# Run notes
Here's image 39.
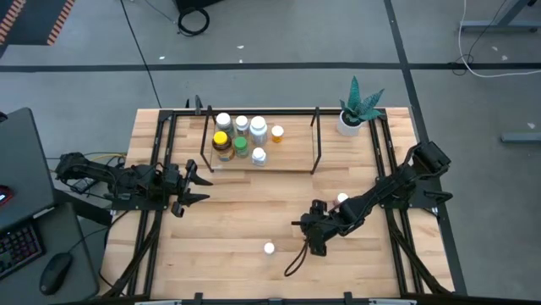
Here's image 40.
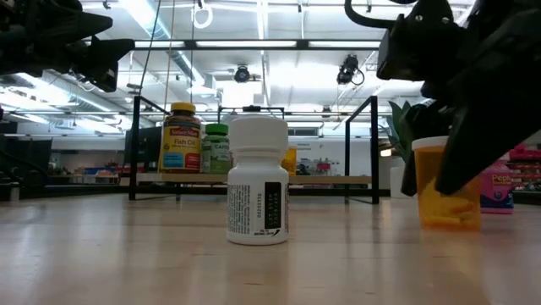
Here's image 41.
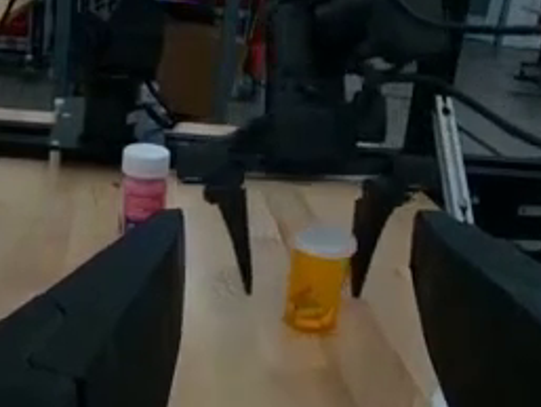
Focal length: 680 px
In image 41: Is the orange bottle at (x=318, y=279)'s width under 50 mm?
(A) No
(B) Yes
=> B
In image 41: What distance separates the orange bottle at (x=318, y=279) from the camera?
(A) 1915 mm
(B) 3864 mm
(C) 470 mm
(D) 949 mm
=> C
